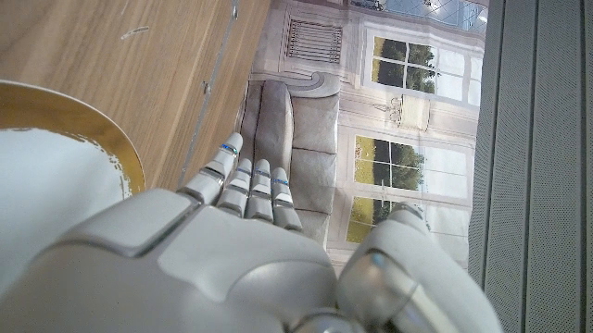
how far away is point (132, 64) from the camera in this shot -> 0.204 meters
How far does point (374, 187) lie from the point of view of this shot? -> 0.689 meters
Roughly how far is point (202, 80) from point (420, 188) in the actual scene? -> 0.720 meters
What's the z-distance of point (420, 188) from the camera? -> 0.716 meters
Checking: how far is point (420, 187) from my camera right now? -> 0.717 meters
Depth of point (202, 80) from the viewer? -> 0.367 meters
Distance, point (374, 187) to point (421, 207)? -> 0.179 meters
